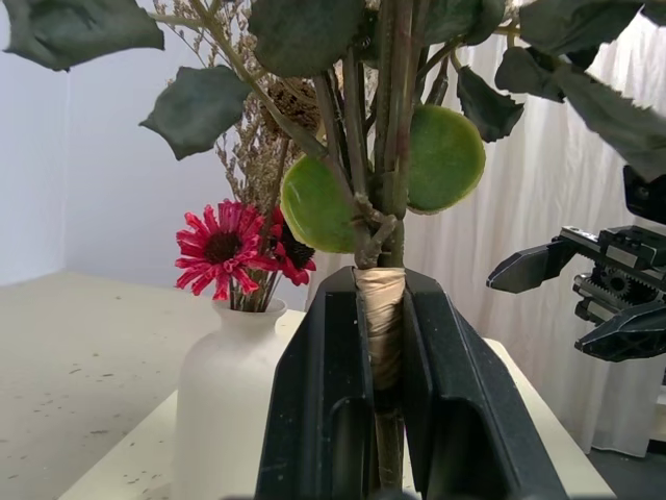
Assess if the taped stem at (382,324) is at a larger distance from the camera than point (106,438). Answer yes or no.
no
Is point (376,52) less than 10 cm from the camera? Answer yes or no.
yes
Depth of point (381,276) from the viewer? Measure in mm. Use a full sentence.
From the viewpoint of this photo, point (381,276) is 84 mm away.
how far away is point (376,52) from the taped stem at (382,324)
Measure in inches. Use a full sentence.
As the crow flies, the taped stem at (382,324) to point (376,52) is 2.2 in.
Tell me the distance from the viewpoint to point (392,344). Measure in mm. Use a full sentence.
The depth of point (392,344) is 79 mm.
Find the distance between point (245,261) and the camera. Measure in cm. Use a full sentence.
Looking through the camera, point (245,261) is about 20.6 cm away.
